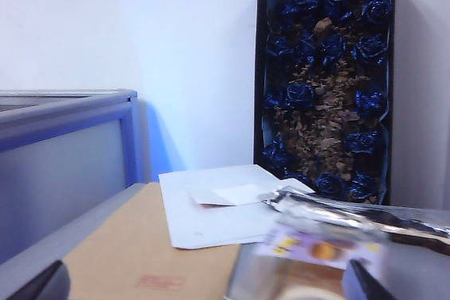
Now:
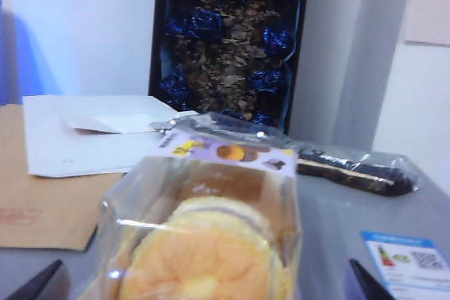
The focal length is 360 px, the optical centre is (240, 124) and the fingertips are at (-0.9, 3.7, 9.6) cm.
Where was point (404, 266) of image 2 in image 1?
out of view
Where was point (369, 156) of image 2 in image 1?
out of view
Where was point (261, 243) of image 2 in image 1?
out of view
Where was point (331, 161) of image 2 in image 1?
[432, 229]
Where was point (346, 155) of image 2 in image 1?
[446, 222]
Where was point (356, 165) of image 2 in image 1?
out of view
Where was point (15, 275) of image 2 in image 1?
out of view
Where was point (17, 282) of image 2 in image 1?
out of view
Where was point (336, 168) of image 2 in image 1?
[437, 237]
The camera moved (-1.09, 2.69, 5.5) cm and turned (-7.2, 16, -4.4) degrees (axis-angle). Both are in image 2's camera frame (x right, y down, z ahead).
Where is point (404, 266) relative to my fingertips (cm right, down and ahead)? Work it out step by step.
Same point in image 1: out of view, so can't triangulate
Estimated depth: about 20.2 cm
Right of the camera = (x - centre x) * depth / focal length = (404 - 240) * 20.2 / 360 = 9.2 cm
Down from the camera = (y - centre y) * depth / focal length = (266 - 124) * 20.2 / 360 = 8.0 cm
From the fingertips = (right, down, depth) - fingertips = (9.2, 8.0, 20.2) - (-0.9, 3.7, 9.6) = (10.1, 4.3, 10.6) cm
Between the fingers? no
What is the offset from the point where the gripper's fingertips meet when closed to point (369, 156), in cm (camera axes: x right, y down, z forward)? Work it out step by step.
Same point in image 1: out of view, so can't triangulate
Estimated depth: about 30.4 cm
Right of the camera = (x - centre x) * depth / focal length = (369 - 240) * 30.4 / 360 = 10.9 cm
Down from the camera = (y - centre y) * depth / focal length = (156 - 124) * 30.4 / 360 = 2.7 cm
From the fingertips = (right, down, depth) - fingertips = (10.9, 2.7, 30.4) - (-0.9, 3.7, 9.6) = (11.8, -1.0, 20.8) cm
Between the fingers? no
